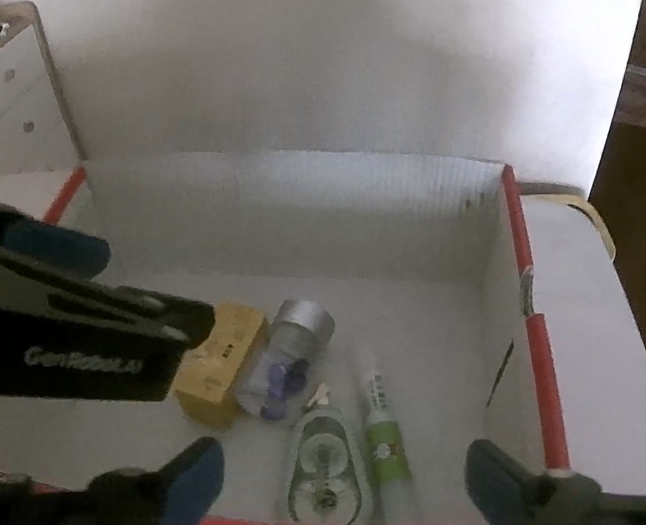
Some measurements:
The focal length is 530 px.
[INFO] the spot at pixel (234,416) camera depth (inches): 12.1
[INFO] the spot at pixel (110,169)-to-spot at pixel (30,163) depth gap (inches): 29.1
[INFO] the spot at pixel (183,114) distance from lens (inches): 47.6
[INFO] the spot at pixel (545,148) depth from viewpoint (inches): 45.7
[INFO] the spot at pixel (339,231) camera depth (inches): 14.0
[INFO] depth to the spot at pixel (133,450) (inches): 11.7
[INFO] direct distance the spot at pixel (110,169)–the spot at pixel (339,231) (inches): 6.4
